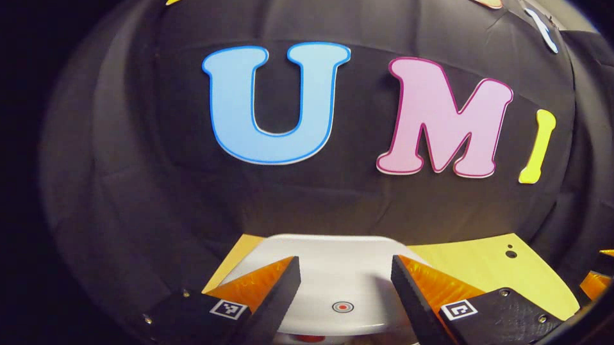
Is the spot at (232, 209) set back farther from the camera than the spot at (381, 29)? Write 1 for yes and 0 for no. 1
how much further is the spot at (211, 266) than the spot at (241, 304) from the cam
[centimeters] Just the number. 64.0
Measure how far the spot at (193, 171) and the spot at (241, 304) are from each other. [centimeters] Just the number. 54.9
